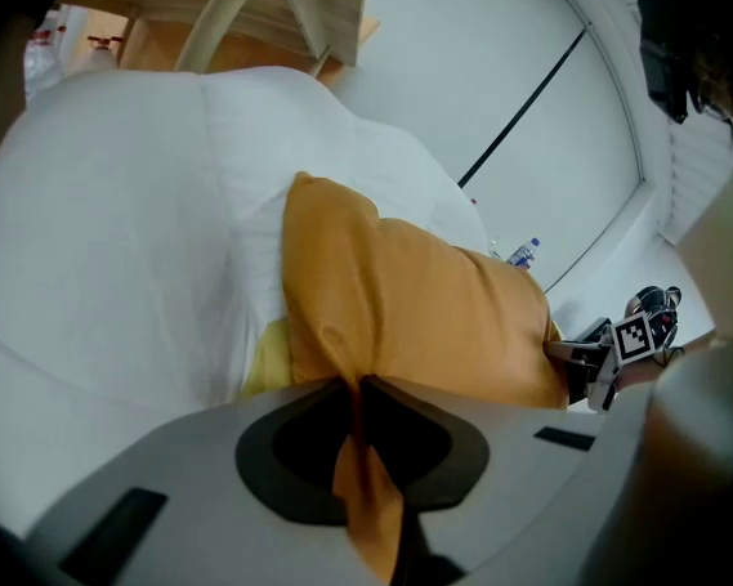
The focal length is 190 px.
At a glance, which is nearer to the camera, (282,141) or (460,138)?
(282,141)

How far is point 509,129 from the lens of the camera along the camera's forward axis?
2.695 feet

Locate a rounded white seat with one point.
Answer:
(112, 233)

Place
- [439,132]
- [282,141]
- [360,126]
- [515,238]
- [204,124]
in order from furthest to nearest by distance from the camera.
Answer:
1. [515,238]
2. [439,132]
3. [360,126]
4. [282,141]
5. [204,124]

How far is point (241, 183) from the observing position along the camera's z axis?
5.25 inches

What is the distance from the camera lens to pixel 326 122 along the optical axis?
20.5 cm

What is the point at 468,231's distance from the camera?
1.427ft

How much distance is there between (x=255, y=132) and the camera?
0.134 m

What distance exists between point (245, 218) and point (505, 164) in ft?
4.952

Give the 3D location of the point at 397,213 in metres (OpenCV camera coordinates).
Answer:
(0.054, -0.136, 0.315)

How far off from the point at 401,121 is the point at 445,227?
0.910 metres

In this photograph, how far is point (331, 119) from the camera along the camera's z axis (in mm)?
213

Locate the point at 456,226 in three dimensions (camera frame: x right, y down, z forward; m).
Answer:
(0.207, -0.151, 0.410)

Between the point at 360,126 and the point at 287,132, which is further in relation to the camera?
the point at 360,126

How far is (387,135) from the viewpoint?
303 millimetres

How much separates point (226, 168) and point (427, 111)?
1206mm

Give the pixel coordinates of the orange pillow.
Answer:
(420, 325)

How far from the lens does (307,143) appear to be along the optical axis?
18.4 centimetres

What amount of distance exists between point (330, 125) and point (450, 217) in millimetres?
306
